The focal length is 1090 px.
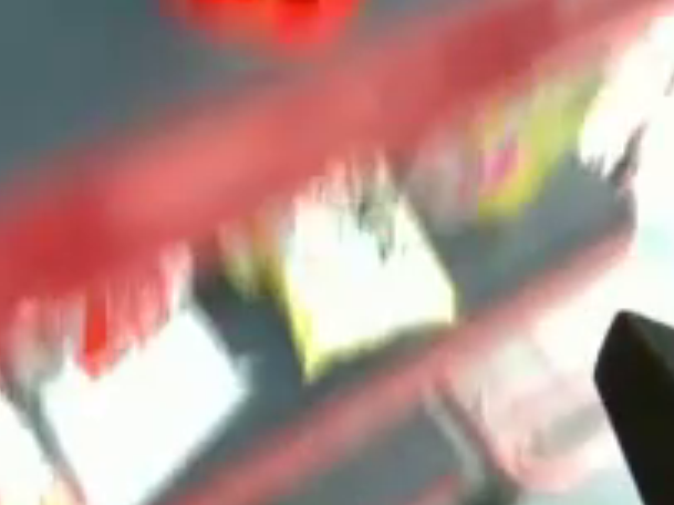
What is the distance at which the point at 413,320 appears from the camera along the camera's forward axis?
78.4 centimetres

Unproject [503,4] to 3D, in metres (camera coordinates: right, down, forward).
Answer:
(0.046, -0.071, 0.349)

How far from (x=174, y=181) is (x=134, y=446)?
1.316 ft

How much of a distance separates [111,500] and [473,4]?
1.332ft

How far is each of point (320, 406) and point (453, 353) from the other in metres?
0.12

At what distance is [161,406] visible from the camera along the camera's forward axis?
0.67 meters

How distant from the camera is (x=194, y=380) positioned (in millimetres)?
687

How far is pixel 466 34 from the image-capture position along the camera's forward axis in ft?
1.12

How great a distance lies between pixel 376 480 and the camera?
3.856 feet

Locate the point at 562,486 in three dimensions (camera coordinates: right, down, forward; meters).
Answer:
(0.273, 0.293, 1.406)

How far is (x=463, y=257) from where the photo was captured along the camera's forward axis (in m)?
0.85

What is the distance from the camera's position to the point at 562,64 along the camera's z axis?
387 mm

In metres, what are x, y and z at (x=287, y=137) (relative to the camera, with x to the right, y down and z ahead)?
(-0.015, -0.030, 0.307)

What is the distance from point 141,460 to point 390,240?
0.25m

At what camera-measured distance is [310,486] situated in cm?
114.2

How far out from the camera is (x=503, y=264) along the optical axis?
85.7 cm
